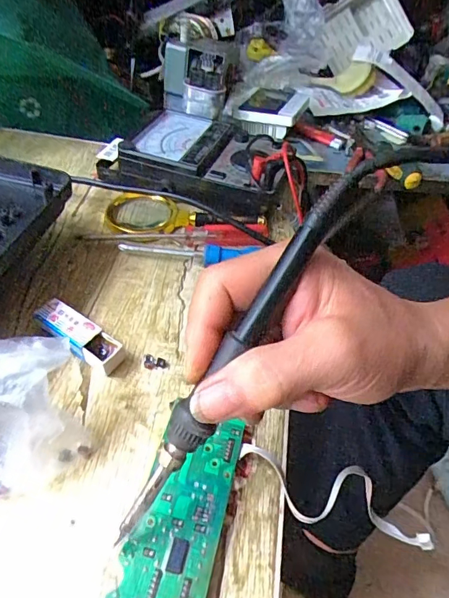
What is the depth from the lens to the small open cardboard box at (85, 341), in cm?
31.3
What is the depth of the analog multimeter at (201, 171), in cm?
47.1
